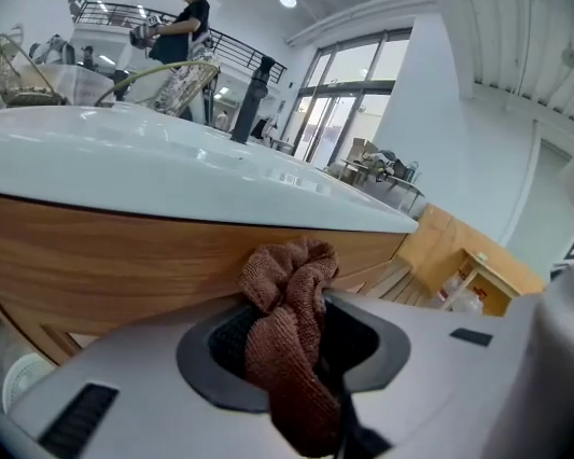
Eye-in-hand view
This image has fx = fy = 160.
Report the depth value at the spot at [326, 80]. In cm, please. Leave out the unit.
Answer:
343.0
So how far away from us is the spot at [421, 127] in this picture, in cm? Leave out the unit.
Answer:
171.9
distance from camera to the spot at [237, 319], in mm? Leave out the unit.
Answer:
70
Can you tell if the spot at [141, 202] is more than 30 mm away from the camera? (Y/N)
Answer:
Y
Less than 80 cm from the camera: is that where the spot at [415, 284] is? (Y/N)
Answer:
N
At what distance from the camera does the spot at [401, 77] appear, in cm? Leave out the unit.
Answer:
177.3
